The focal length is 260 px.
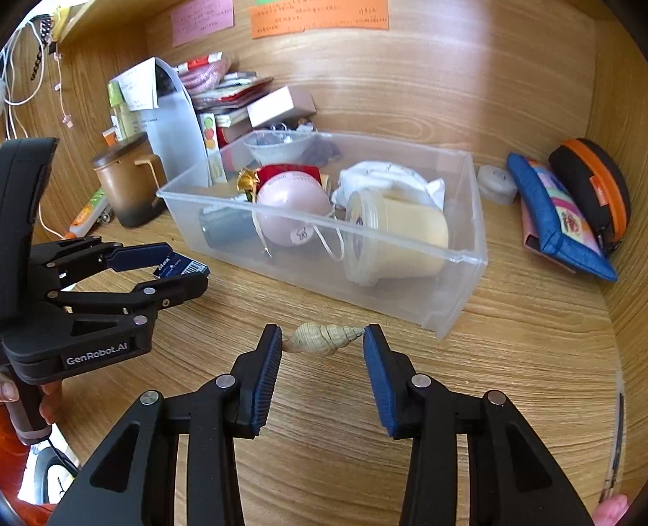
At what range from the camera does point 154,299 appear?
12.2 centimetres

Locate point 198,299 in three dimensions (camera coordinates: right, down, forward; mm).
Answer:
(-107, 31, 202)

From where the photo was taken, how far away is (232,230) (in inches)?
7.26

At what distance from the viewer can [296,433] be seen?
0.127m

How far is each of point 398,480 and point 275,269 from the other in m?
0.172

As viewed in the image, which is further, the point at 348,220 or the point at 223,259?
the point at 223,259

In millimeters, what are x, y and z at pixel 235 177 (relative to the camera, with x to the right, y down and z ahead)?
(-106, -103, 287)

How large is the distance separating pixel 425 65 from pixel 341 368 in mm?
371

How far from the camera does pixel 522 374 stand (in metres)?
0.135

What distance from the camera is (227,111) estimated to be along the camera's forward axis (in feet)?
0.970

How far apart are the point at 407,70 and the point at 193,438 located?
1.332 ft

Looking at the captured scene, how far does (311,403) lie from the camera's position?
14.1 cm

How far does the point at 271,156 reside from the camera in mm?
318

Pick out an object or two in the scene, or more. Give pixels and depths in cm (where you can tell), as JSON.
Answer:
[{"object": "orange-trimmed black case", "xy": [593, 187]}, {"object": "cream spiral seashell", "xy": [322, 338], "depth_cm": 11.9}, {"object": "cream jar", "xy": [408, 232]}, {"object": "blue pouch", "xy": [555, 217]}]

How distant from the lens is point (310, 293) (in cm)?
20.4

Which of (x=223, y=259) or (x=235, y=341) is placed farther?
(x=223, y=259)

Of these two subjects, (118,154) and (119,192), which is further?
(119,192)

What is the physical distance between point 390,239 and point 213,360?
0.142m
